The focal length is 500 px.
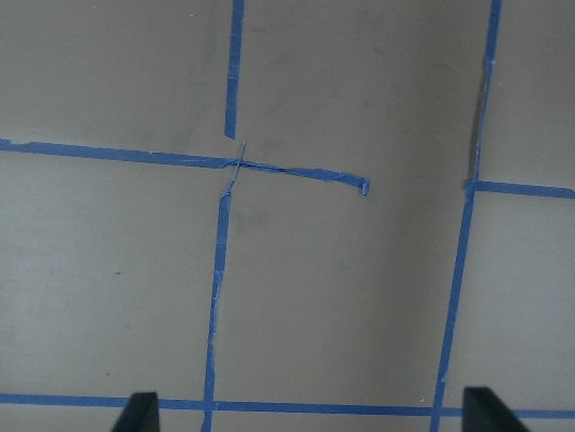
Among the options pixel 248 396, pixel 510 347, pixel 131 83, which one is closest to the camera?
pixel 131 83

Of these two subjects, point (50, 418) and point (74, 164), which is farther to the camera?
point (50, 418)

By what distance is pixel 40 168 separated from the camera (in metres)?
0.44

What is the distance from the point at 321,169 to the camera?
0.47 m

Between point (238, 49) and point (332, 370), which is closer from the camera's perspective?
point (238, 49)

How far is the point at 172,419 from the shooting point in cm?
48.9

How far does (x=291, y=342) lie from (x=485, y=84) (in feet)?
1.02

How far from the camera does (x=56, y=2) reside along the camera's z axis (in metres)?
0.42

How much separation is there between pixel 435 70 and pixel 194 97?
8.83 inches

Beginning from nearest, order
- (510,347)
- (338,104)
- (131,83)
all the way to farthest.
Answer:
(131,83) < (338,104) < (510,347)

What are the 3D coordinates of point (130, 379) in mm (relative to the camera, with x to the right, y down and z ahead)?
(-153, 159, 477)

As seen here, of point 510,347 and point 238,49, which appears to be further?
point 510,347

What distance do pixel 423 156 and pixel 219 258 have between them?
218mm

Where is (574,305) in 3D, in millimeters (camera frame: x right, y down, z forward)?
(301, 94, 530)

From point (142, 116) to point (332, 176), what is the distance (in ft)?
0.60

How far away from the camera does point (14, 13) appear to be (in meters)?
0.41

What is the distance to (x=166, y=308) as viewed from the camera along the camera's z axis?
0.47 meters

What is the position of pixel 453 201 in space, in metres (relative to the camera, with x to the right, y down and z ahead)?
(0.162, -0.014, 0.494)

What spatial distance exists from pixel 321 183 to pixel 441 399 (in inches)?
10.37

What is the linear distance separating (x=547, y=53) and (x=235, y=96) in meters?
0.30

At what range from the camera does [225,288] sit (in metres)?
0.48

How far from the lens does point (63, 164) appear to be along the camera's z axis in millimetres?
438

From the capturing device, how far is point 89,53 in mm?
427
